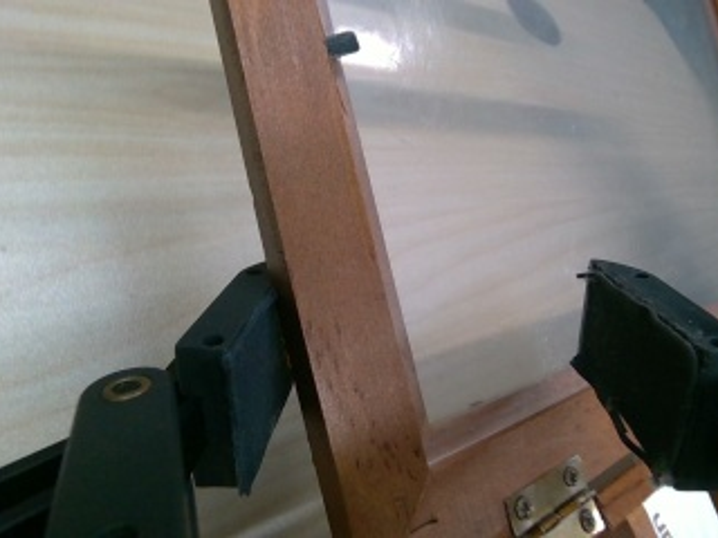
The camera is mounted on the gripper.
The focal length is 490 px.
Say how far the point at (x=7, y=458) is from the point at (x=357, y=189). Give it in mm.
around 88 mm

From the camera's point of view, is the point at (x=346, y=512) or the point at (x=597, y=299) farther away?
the point at (x=597, y=299)

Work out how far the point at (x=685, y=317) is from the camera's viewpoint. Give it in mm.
around 71 mm

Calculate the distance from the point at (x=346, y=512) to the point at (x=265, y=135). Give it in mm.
around 57 mm

